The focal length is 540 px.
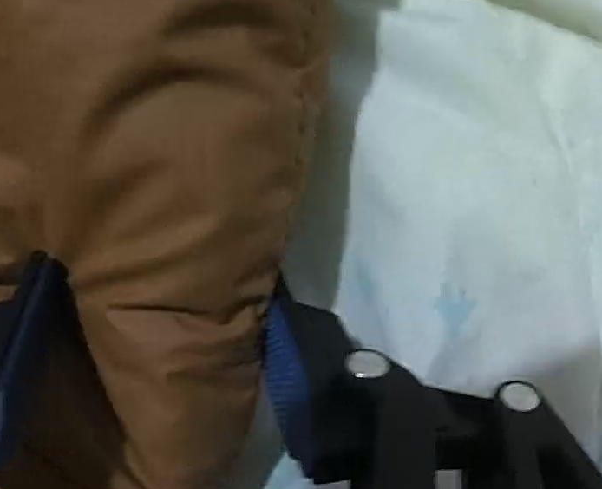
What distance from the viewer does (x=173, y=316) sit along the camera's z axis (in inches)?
3.75

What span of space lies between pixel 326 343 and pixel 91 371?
0.159ft

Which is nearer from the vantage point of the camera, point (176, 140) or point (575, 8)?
point (176, 140)

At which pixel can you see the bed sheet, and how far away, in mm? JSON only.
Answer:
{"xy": [537, 119], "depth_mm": 114}

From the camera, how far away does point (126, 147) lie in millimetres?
87

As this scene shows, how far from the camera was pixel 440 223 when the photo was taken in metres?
0.114

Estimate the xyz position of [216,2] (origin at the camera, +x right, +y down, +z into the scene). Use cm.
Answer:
(-1.3, -4.1, 8.3)

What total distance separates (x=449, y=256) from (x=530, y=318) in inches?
0.93

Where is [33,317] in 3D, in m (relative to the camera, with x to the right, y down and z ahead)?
(-0.046, 0.015, 0.087)

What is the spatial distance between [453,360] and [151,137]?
7.6 centimetres

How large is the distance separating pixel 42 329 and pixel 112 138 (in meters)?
0.038

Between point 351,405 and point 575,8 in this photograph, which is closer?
point 351,405

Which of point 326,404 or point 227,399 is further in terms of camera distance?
point 227,399

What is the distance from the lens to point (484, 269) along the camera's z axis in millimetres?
111

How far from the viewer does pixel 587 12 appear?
0.120 metres

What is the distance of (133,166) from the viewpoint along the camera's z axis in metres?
0.088

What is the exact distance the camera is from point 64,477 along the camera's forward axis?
0.340ft

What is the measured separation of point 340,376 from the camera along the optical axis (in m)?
0.083
